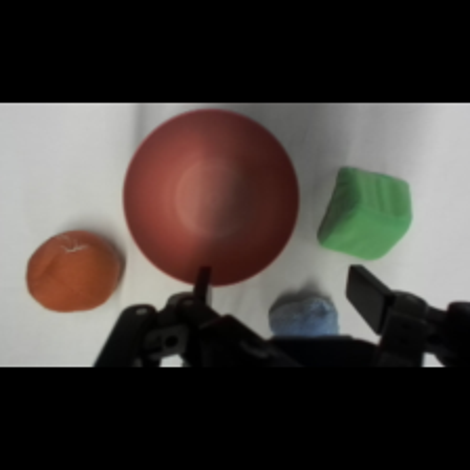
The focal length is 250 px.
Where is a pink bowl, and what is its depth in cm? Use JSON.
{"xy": [217, 189], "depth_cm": 30.6}
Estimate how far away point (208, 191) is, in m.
0.307
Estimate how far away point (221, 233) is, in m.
0.314
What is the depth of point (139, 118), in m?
0.295
